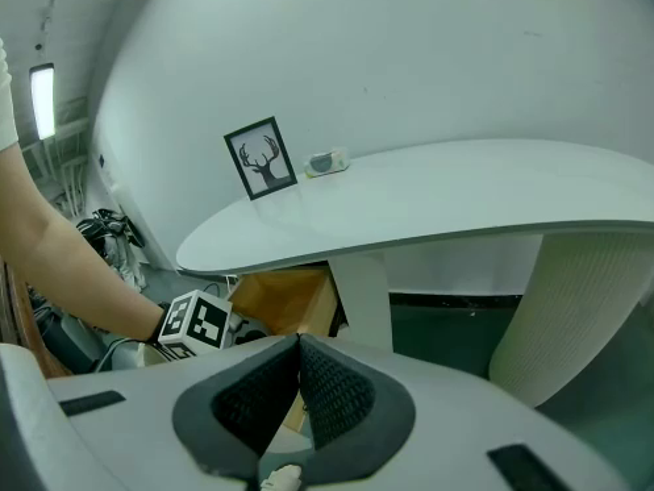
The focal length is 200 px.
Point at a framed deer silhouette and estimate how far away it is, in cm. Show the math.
Pixel: (261, 158)
Edge pixels: (237, 168), (285, 149)
Size in the image = sqrt((285 - 237)^2 + (168 - 149)^2) = 52 px
True size: about 14.8 cm
Depth = focal length * true size / size in the image = 200 * 14.8 / 52 = 56.9 cm
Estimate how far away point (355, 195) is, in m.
0.336
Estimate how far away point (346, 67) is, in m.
0.523
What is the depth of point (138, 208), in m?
1.962
